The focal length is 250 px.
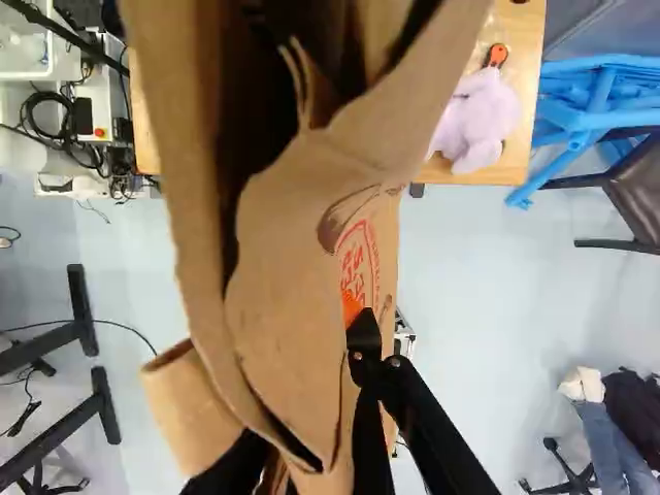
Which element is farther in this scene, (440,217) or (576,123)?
(440,217)

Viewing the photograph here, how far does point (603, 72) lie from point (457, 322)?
137.2cm

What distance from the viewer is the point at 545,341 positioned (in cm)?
148.4

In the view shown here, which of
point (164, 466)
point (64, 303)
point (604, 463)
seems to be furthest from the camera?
point (164, 466)

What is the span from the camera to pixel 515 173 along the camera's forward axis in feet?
2.141

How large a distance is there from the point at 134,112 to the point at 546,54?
1593 mm

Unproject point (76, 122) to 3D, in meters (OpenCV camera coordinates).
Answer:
(-0.898, -0.467, 0.823)

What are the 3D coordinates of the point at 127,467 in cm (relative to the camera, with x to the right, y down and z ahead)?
(-148.9, 149.6, 169.0)

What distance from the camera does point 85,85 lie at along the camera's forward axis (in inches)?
31.55

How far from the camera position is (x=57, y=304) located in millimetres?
1481

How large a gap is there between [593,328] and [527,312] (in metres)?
0.446

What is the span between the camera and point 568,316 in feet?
4.763

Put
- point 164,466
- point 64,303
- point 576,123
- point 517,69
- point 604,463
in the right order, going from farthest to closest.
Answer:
point 164,466 > point 64,303 > point 604,463 > point 576,123 > point 517,69

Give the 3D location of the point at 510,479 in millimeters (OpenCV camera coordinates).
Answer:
(1227, 1563, 1675)

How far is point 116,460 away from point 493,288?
2.791 meters

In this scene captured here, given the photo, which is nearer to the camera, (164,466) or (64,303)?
(64,303)

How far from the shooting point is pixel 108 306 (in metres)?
1.477

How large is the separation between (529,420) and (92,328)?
2852mm

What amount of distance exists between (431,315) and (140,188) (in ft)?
5.642

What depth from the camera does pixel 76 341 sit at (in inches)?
59.96

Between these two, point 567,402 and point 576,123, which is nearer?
point 576,123

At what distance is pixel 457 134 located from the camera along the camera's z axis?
0.529 metres

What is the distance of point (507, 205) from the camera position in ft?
4.413
